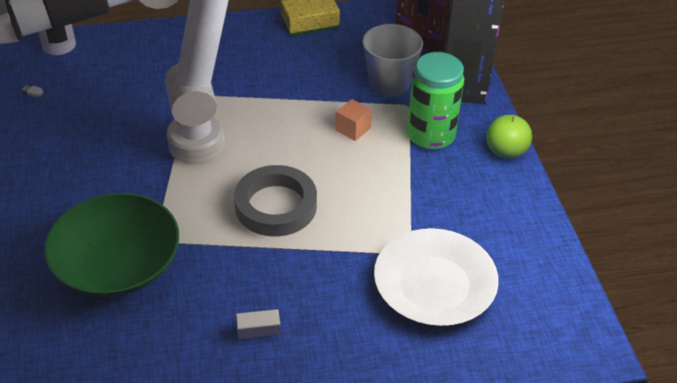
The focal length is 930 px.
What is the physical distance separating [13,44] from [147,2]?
17.67 inches

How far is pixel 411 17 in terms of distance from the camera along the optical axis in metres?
1.510

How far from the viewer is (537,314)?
1.154 metres

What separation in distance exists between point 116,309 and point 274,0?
179.6cm

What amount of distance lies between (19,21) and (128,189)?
281 mm

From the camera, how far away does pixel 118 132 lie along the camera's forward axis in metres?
1.369

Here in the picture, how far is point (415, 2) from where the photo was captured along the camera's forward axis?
1485 mm

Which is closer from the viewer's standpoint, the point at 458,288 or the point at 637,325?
the point at 458,288

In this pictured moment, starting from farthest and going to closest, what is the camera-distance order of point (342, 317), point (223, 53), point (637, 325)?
point (637, 325) → point (223, 53) → point (342, 317)

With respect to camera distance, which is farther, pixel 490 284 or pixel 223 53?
pixel 223 53

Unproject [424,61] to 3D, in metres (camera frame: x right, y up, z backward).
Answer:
(0.119, 0.181, -1.291)

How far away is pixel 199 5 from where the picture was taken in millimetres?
1160

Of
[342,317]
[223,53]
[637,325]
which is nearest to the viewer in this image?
[342,317]

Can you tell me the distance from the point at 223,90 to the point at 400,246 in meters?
0.417

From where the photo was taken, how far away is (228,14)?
5.188 feet

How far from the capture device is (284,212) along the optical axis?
4.140 ft

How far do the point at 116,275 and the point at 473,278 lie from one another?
1.479 feet

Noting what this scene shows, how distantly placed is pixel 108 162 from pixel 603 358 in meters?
0.721

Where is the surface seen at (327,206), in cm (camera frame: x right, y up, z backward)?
(-1.5, -2.0, -127.2)

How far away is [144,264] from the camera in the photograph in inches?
46.77

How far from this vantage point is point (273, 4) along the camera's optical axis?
2775 mm

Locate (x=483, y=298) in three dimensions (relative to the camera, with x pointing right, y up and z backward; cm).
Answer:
(17.9, -13.3, -115.0)
